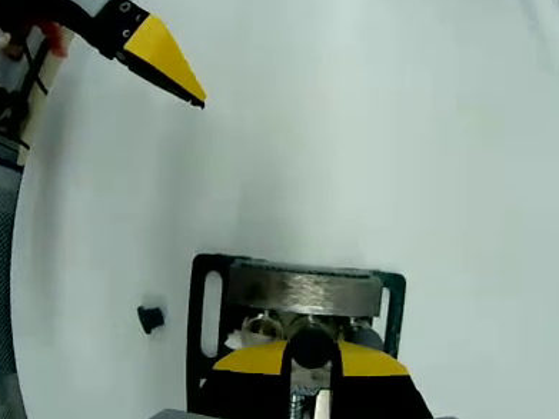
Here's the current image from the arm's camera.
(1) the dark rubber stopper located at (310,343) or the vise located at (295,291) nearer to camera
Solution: the dark rubber stopper
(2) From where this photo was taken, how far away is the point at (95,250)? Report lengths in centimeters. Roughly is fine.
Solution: ~19 cm
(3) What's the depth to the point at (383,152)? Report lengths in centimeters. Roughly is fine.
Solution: ~20 cm
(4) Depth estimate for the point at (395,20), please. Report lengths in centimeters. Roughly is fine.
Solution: ~22 cm
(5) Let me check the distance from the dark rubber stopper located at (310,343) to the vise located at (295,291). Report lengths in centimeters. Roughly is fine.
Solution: ~3 cm
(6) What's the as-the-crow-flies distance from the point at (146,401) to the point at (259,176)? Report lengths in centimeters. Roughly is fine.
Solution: ~18 cm
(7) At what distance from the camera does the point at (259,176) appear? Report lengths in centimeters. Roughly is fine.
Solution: ~20 cm
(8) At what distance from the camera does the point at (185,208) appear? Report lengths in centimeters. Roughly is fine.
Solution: ~19 cm
